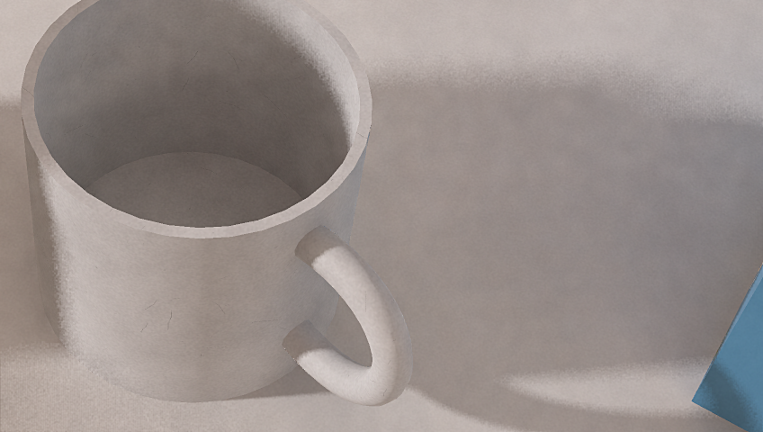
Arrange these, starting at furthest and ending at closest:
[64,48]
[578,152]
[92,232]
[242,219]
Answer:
[578,152], [242,219], [64,48], [92,232]

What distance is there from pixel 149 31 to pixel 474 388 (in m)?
0.13

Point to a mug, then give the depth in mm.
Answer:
(204, 158), 459 mm

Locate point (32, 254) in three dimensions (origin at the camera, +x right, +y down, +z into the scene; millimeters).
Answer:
(-98, 11, 437)

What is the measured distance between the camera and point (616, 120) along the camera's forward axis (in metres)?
0.49

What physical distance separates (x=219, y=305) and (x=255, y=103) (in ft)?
0.26

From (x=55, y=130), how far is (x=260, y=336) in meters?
0.08

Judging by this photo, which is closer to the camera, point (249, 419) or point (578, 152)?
point (249, 419)

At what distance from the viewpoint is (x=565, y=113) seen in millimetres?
491

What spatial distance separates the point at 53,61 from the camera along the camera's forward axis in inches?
15.30

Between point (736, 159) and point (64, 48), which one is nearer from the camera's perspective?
point (64, 48)

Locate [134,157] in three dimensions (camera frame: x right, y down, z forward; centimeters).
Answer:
(-7.2, -1.7, 45.3)

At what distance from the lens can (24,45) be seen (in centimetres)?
48.1

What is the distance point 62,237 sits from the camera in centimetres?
37.5

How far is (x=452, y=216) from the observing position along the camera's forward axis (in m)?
0.46

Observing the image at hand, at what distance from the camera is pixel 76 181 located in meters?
0.44

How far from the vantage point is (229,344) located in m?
0.39

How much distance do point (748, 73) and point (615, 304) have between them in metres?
0.11
